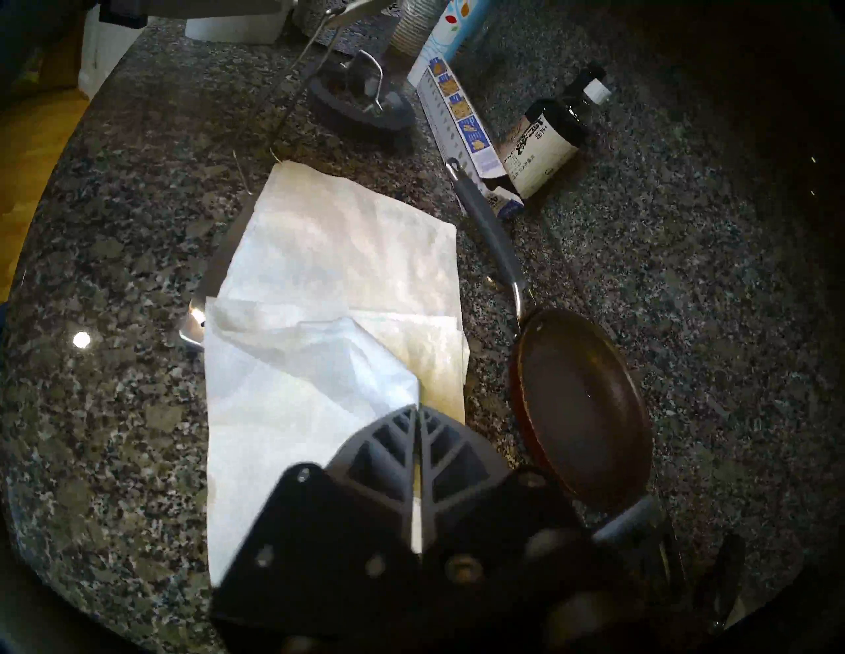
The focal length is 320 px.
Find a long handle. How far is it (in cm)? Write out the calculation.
Position in the image: (488, 223)
Edges: (455, 158), (521, 295)
Size in the image = sqrt((521 - 455)**2 + (295 - 158)**2) = 152 px
Real size ~ 15.9 cm
Distance = focal length * real size / size in the image = 320 * 15.9 / 152 = 33.5 cm
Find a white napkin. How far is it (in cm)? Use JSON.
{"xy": [291, 357], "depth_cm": 16.9}
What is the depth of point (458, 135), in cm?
41.6
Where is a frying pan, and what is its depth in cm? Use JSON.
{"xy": [579, 407], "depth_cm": 33.3}
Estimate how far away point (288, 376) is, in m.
0.17
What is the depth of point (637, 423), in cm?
33.7
